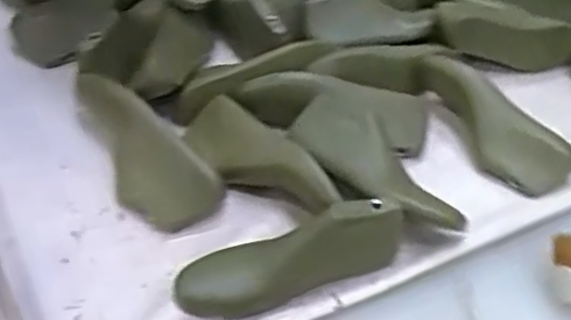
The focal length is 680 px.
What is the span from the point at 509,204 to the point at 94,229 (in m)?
0.479

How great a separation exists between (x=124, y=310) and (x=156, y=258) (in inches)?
2.60

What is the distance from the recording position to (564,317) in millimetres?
680

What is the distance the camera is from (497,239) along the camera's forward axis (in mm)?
766

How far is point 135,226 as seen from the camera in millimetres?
752

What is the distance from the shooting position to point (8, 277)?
0.707 metres

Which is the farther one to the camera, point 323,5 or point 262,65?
point 323,5

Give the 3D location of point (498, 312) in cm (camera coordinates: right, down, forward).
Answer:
(21.8, 15.7, 68.4)

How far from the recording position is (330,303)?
68.8 cm

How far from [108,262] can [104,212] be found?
0.068 metres

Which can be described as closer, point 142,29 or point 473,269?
point 473,269

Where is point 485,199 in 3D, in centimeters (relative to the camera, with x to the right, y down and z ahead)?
(24.1, 4.8, 81.0)

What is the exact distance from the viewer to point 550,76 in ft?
3.276

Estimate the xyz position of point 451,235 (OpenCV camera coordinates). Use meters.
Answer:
(0.186, 0.085, 0.755)

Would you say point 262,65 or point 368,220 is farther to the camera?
point 262,65

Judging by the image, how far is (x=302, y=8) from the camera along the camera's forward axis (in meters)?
0.974

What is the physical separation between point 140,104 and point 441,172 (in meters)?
0.367

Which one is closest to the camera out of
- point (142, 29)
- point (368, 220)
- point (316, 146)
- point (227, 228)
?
point (368, 220)

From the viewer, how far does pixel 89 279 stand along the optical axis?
0.696 meters

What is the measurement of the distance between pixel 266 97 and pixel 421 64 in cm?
22.4

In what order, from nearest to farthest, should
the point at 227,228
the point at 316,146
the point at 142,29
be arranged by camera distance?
the point at 227,228
the point at 316,146
the point at 142,29

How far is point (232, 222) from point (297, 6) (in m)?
0.367

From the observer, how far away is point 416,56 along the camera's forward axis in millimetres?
931
